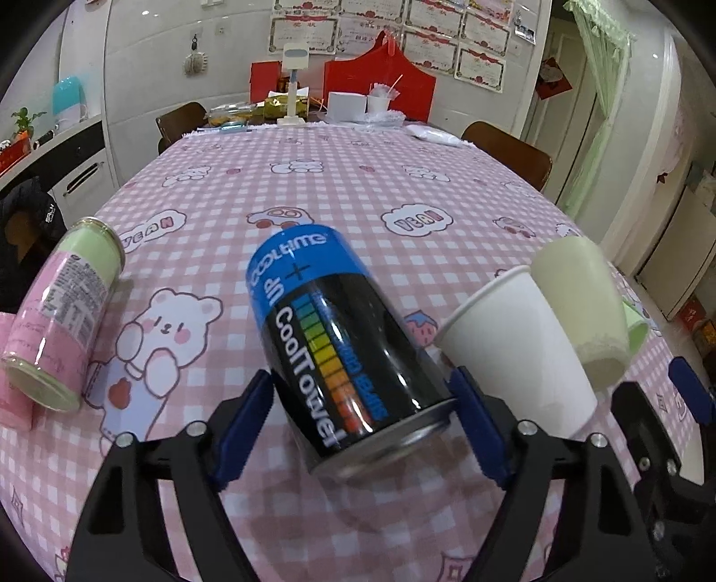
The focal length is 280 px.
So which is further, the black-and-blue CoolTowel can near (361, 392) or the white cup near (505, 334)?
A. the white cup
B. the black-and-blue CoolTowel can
A
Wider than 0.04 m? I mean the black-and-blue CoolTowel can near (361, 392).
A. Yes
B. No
A
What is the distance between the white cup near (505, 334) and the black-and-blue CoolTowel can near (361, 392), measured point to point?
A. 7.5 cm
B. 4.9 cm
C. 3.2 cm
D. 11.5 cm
A
